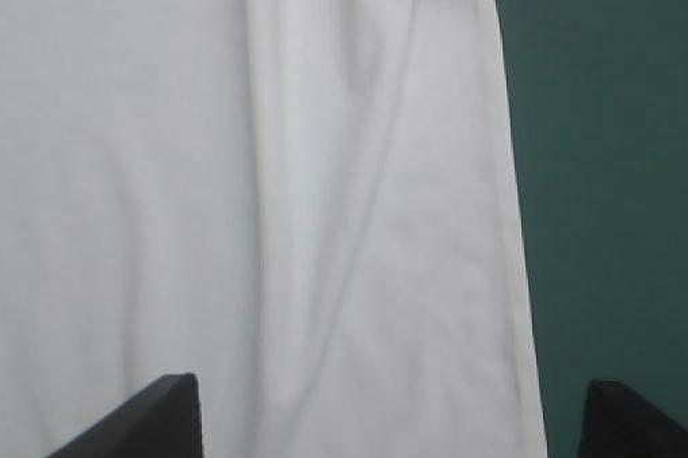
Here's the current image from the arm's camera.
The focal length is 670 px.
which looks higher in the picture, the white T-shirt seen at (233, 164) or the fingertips the white T-shirt seen at (233, 164)
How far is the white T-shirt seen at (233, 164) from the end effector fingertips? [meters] about 0.217 m
